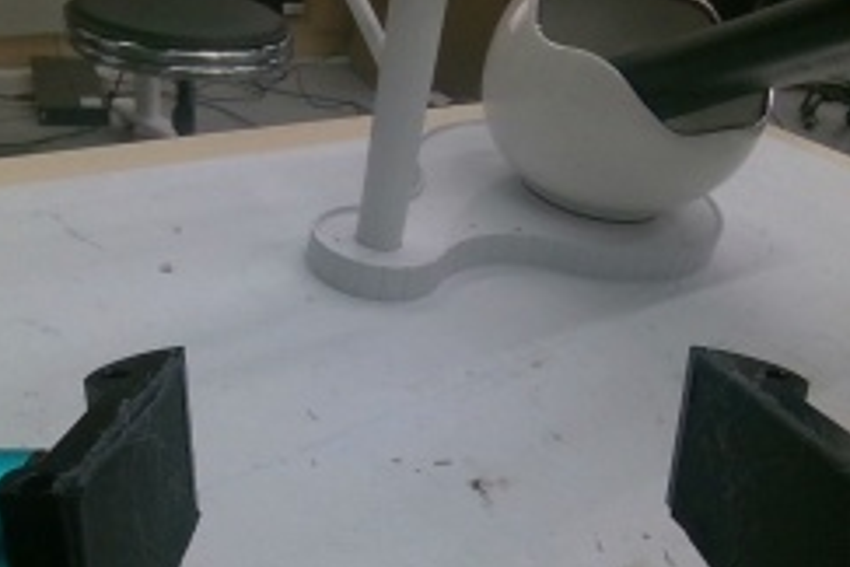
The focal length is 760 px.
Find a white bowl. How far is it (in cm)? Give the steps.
Position in the image: (617, 162)
Opposite edges: (491, 53), (751, 146)
Apparent span = √((751 - 491)² + (146 - 53)²) = 276 px
Actual span ≈ 12.4 cm
Depth = focal length · actual span / apparent span = 760 · 12.4 / 276 = 34.1 cm
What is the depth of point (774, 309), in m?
0.366
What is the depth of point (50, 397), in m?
0.232
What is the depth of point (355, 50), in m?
2.591
